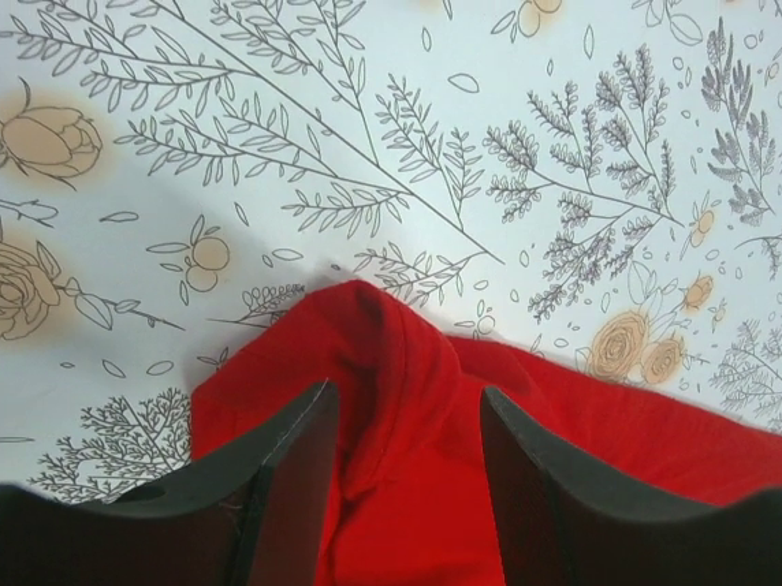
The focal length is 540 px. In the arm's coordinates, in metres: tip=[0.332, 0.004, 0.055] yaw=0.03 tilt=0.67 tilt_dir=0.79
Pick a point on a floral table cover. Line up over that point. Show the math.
Floral table cover: at (609, 187)
Spot straight below the gripper: (377, 371)
Error right in the picture ≈ 0.113 m
Error up in the picture ≈ 0.042 m
Picture right, in the arm's axes = (cos(yaw), sin(yaw)) = (cos(0.03), sin(0.03)) = (1.000, 0.030)
Picture up, in the arm's axes = (-sin(yaw), cos(yaw)) = (-0.030, 1.000)
Move = error right × picture right + error up × picture up = 0.113 × (1.000, 0.030) + 0.042 × (-0.030, 1.000) = (0.112, 0.045) m
New position = tip + move = (0.332, 0.004) + (0.112, 0.045) = (0.444, 0.049) m
Length of the move = √(0.112² + 0.045²) = 0.121 m
Lined up already (within 0.02 m)? 0.121 ≥ 0.02, so no
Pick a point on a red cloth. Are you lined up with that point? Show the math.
Red cloth: at (409, 577)
Spot straight below the gripper: (377, 371)
Error right in the picture ≈ 0.021 m
Error up in the picture ≈ -0.121 m
Picture right, in the arm's axes = (cos(yaw), sin(yaw)) = (cos(0.03), sin(0.03)) = (1.000, 0.030)
Picture up, in the arm's axes = (-sin(yaw), cos(yaw)) = (-0.030, 1.000)
Move = error right × picture right + error up × picture up = 0.021 × (1.000, 0.030) + (-0.121) × (-0.030, 1.000) = (0.025, -0.120) m
New position = tip + move = (0.332, 0.004) + (0.025, -0.120) = (0.357, -0.116) m
Length of the move = √(0.025² + (-0.120)²) = 0.123 m
Lined up (within 0.02 m)? 0.123 ≥ 0.02, so no
